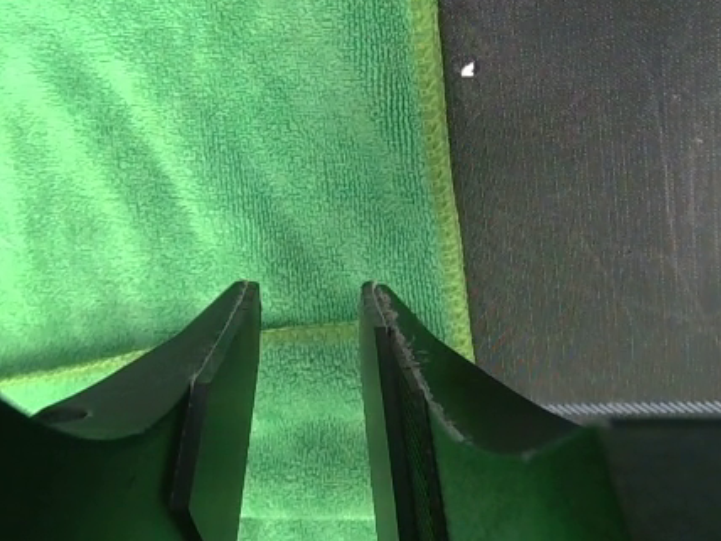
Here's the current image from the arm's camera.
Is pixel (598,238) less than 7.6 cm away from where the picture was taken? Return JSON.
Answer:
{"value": false}
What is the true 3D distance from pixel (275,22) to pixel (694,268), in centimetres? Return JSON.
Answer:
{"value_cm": 11.8}
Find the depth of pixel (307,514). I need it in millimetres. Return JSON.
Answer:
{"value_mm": 205}
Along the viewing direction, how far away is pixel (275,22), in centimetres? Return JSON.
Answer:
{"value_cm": 16.2}
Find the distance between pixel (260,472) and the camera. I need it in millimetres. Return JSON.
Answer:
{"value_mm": 204}
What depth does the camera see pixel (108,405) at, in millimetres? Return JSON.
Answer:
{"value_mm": 76}
